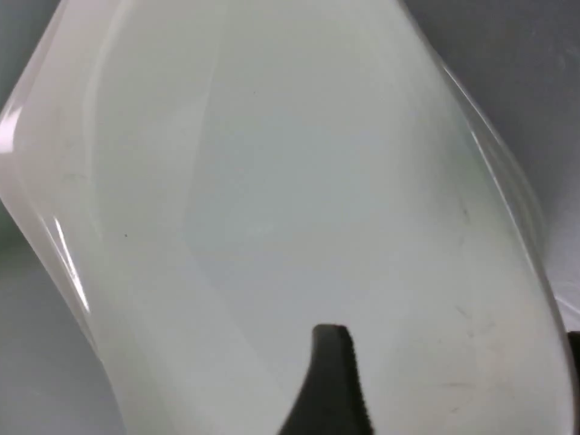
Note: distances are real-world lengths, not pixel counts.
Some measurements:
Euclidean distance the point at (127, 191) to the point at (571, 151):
0.204 meters
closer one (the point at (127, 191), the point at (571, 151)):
the point at (571, 151)
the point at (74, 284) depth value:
0.312 meters
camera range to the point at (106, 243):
0.300 meters
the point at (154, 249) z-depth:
0.284 meters
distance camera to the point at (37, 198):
0.306 meters
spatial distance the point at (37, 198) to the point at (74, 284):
0.054 meters
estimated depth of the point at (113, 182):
0.288 meters
